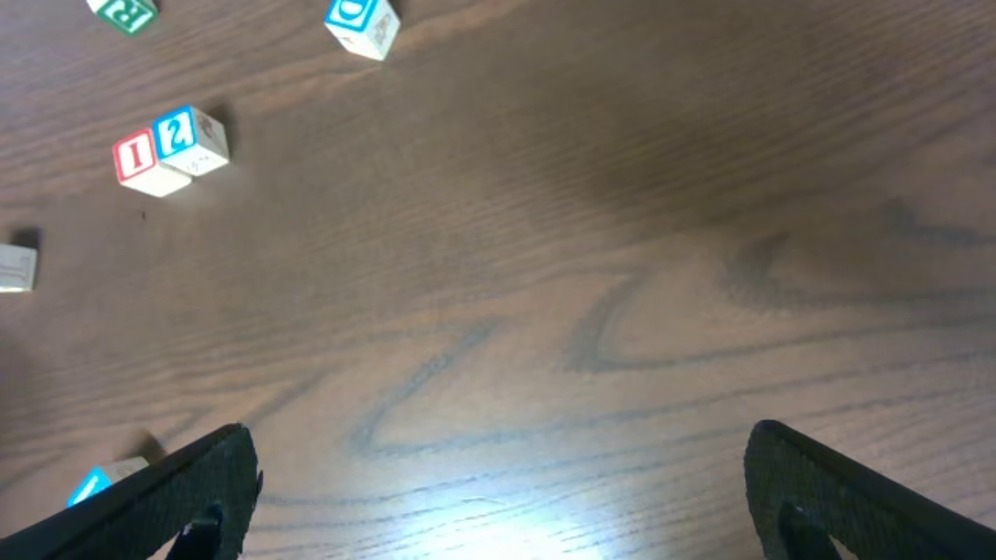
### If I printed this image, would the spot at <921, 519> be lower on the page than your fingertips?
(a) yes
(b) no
a

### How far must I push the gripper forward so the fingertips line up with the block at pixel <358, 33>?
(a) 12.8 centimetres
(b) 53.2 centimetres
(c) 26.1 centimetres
c

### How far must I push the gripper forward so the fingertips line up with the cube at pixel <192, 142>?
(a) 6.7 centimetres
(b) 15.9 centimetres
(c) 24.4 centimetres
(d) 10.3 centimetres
c

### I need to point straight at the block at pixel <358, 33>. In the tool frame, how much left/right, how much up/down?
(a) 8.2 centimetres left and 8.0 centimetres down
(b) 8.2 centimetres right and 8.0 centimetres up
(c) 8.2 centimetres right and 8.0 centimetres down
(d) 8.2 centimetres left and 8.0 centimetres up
d

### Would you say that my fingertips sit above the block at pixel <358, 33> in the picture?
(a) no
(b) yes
a

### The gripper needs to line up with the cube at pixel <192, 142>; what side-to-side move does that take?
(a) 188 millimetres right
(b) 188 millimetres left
b

